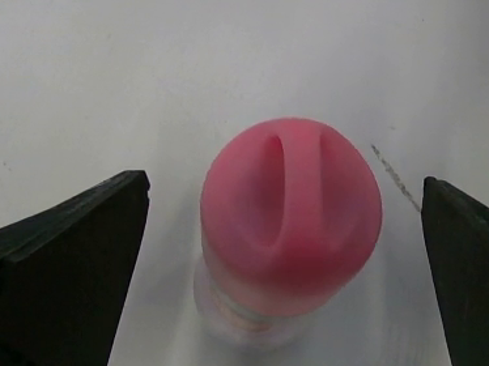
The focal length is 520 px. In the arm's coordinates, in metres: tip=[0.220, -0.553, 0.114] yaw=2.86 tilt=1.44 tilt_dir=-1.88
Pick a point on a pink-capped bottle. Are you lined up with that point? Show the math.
Pink-capped bottle: at (292, 212)
Where the gripper would land if it went straight down: (281, 190)
Gap right in the picture: about -0.003 m
Gap up in the picture: about -0.024 m
Picture right, in the arm's axes = (cos(yaw), sin(yaw)) = (cos(2.86), sin(2.86)) = (-0.961, 0.278)
Picture up, in the arm's axes = (-sin(yaw), cos(yaw)) = (-0.278, -0.961)
Move = gap right * picture right + gap up * picture up = -0.003 * (-0.961, 0.278) + (-0.024) * (-0.278, -0.961) = (0.010, 0.022) m
New position = tip + move = (0.220, -0.553) + (0.010, 0.022) = (0.230, -0.531) m
Length of the move = sqrt(0.010^2 + 0.022^2) = 0.024 m
Lined up (within 0.02 m)? 0.024 >= 0.02, so no
